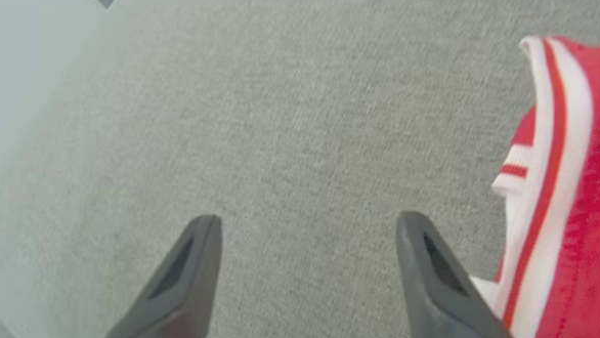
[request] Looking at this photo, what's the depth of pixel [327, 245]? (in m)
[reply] 0.217m
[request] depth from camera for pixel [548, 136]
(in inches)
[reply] 5.5in
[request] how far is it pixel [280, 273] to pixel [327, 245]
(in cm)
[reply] 2.7cm
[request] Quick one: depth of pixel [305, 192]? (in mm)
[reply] 238mm
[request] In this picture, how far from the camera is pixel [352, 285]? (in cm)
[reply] 20.0cm
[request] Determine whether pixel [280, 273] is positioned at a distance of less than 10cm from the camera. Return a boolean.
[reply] False
